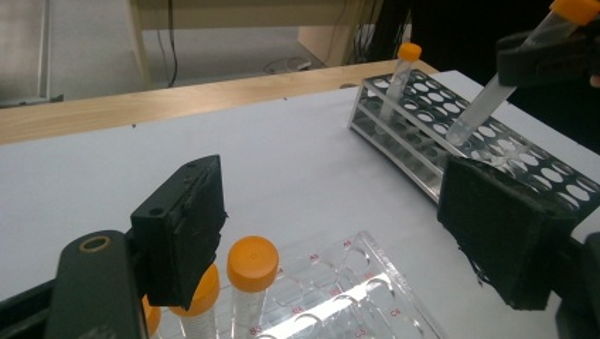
The depth of pixel (480, 281) is 0.273 m.
The depth of pixel (16, 34) is 1.839 m.
The depth of pixel (378, 260) is 0.191 m.
